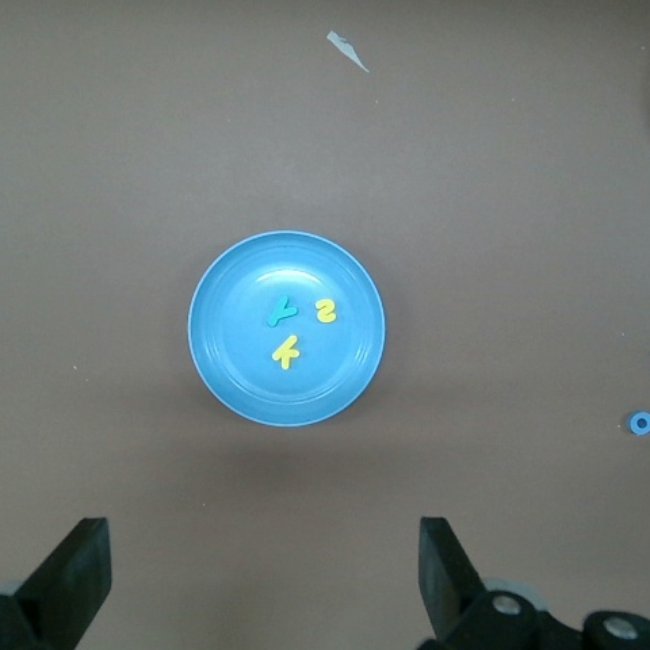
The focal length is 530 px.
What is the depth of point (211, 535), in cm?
57.4
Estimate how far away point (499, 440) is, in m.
0.562
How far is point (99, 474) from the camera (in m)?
0.568
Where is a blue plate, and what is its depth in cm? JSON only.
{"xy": [287, 321], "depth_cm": 54.0}
